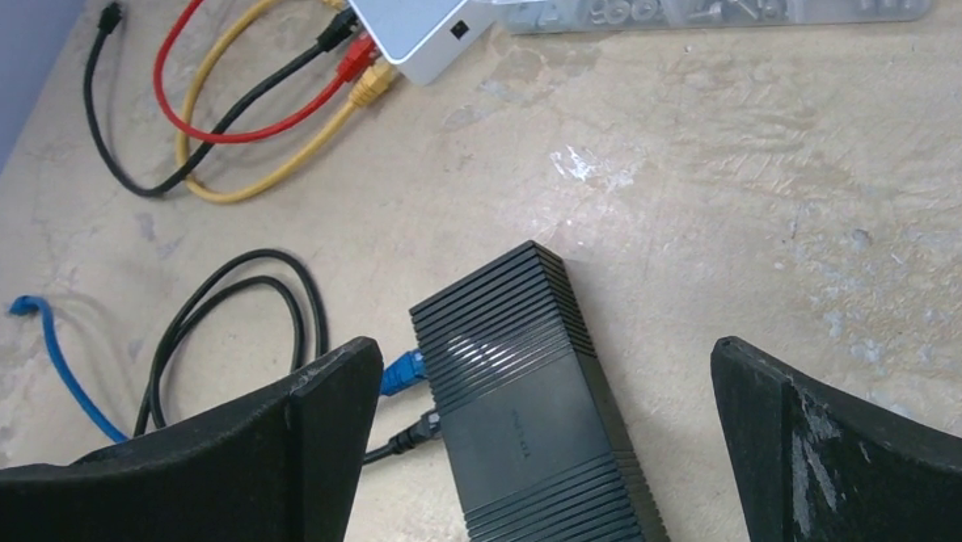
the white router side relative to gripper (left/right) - left
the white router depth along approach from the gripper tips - 23.5 centimetres
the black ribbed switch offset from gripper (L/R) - right: 0.7 centimetres
